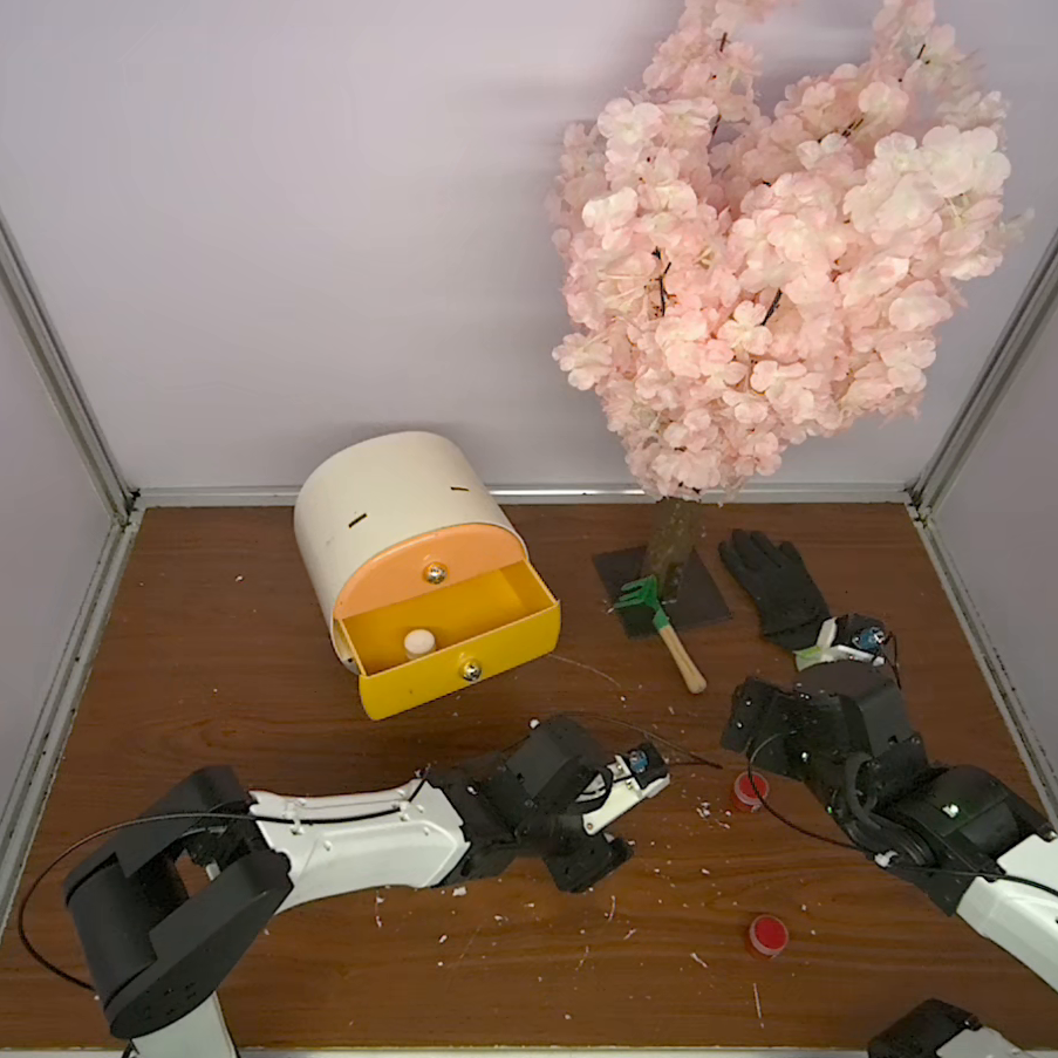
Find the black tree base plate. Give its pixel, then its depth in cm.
(694, 599), 110.5 cm
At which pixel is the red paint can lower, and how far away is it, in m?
(769, 933), 0.814 m
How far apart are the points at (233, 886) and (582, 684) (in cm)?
63.7
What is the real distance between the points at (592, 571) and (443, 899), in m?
0.48
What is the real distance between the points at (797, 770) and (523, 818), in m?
0.22
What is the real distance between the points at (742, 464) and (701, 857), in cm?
41.2
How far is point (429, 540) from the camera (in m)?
0.84
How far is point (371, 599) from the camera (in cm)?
86.4
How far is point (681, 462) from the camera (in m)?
0.83
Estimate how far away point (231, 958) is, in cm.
47.2
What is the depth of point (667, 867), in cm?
88.7
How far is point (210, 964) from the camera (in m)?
0.46
